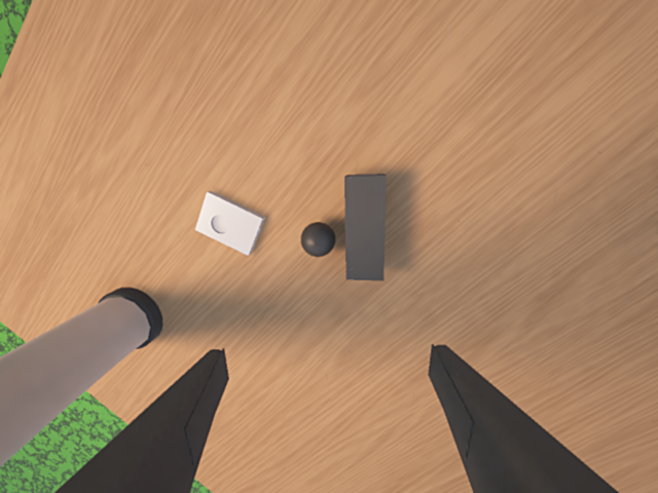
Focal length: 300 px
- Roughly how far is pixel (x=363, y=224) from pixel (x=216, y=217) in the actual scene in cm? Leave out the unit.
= 18.2
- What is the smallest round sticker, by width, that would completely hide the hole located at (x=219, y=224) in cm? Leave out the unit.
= 2.3
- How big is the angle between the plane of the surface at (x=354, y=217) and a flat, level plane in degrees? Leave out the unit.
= 0
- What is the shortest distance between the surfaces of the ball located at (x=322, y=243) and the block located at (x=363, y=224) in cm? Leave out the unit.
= 1.2
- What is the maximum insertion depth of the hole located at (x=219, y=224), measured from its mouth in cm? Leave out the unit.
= 0.5
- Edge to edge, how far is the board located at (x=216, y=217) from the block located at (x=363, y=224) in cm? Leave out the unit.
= 9.9
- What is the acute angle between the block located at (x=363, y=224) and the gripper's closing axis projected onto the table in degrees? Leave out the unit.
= 89
